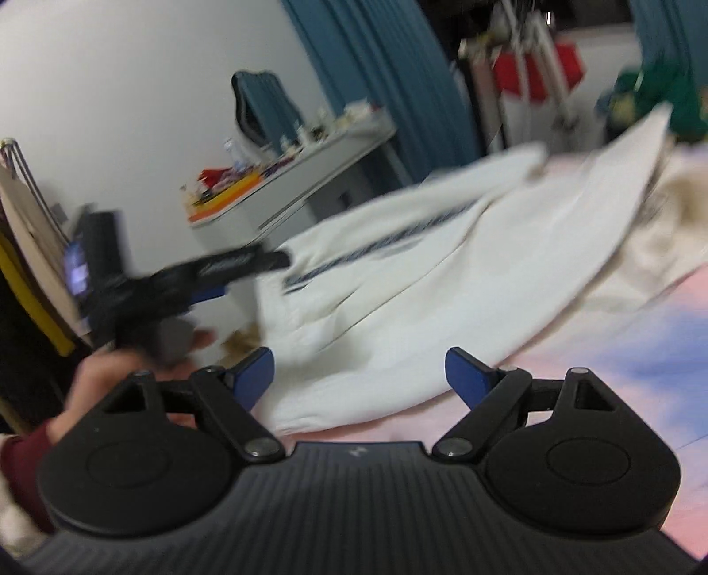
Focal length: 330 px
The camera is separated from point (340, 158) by 1.56 meters.
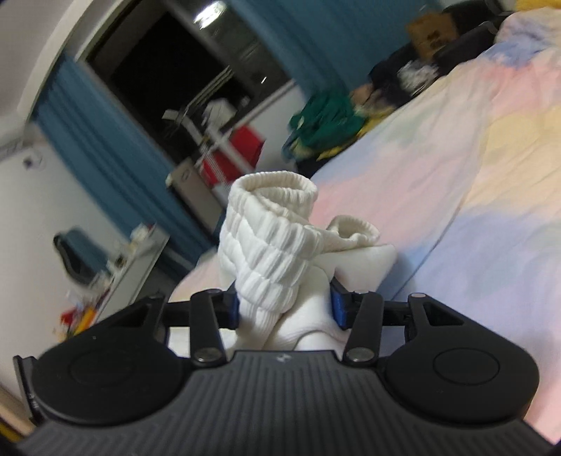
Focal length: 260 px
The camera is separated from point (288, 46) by 1.37 meters.
